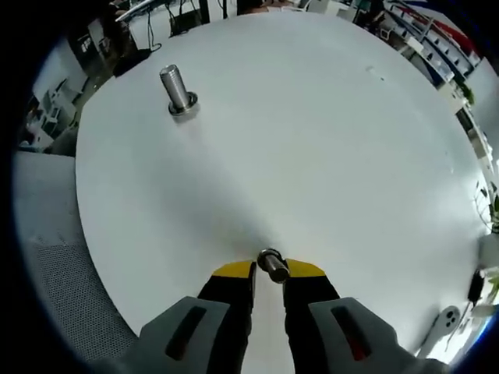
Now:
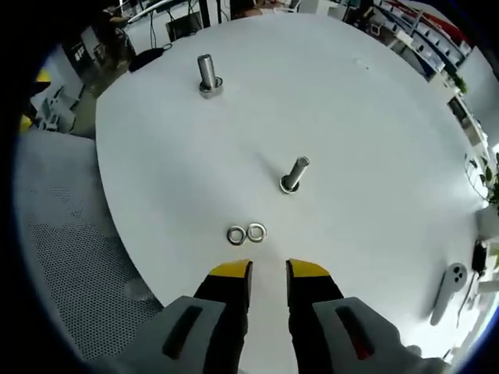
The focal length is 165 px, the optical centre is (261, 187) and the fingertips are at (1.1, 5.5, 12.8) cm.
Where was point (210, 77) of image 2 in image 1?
[181, 95]
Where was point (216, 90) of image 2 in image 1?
[190, 111]
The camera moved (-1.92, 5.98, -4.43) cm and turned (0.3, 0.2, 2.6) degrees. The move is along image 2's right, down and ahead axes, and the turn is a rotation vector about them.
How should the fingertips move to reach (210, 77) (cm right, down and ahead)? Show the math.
Same point in image 1: (181, 95)
Lens distortion: too large to triangulate
Estimated depth ≈ 17.8 cm
Right of the camera ≈ -6.8 cm
Down from the camera ≈ -14.8 cm
From the fingertips = (right, down, depth) − fingertips = (-6.8, -14.8, 17.8) − (1.1, 5.5, 12.8) = (-7.9, -20.3, 5.0) cm
Between the fingers? no
